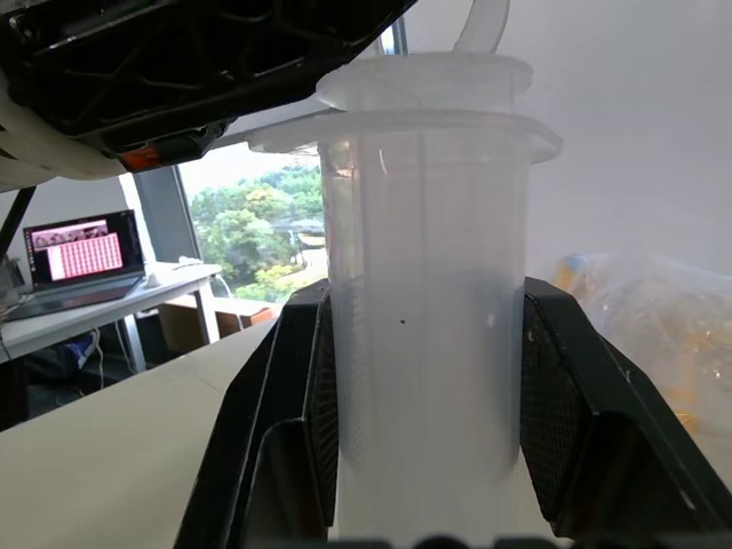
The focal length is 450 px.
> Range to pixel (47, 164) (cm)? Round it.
11 cm.
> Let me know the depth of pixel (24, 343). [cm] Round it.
88 cm.
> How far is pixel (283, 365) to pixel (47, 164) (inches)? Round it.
3 in.
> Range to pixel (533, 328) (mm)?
75 mm.
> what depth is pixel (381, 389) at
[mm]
79 mm.
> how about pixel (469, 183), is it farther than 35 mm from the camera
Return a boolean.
True
